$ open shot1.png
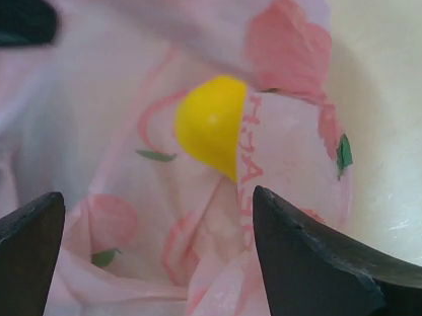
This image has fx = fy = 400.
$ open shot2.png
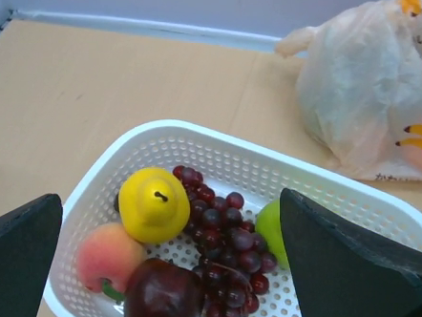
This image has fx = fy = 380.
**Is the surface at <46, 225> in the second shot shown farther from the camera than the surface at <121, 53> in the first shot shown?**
no

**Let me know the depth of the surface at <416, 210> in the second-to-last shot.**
9.9 in

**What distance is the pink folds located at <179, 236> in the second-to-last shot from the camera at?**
10.8 in

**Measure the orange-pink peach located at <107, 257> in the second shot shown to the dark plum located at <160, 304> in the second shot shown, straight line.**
3.0 in

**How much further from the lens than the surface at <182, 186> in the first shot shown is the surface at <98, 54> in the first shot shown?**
2.1 in

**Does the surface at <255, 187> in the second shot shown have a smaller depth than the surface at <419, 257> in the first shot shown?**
no

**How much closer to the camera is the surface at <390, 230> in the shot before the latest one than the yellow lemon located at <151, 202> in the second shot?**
3.2 in

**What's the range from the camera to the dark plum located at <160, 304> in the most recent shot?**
12.7 in

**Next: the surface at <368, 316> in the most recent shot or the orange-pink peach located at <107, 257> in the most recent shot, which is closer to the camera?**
the surface at <368, 316> in the most recent shot

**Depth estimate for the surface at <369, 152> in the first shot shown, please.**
10.8 in

